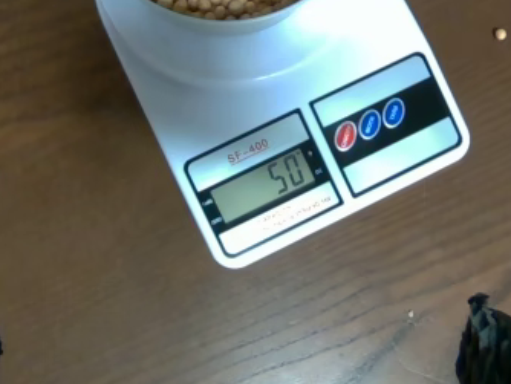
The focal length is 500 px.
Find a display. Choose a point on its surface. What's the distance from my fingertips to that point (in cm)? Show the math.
Where the fingertips would meet: at (228, 337), depth ≈ 9.5 cm
Display: at (266, 184), depth ≈ 25.9 cm
Ahead = object depth − fingertip depth = 25.9 − 9.5 = 16.4 cm
Right of the fingertips ≈ 1.8 cm
Down from the fingertips ≈ -2.2 cm
Total distance = √(ahead² + right² + down²) = √(16.4² + 1.8² + (-2.2)²) = 16.6 cm
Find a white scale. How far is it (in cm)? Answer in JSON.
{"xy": [305, 115], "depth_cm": 26.0}
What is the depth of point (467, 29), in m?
0.289
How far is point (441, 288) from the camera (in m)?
0.269
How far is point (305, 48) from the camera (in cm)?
25.5
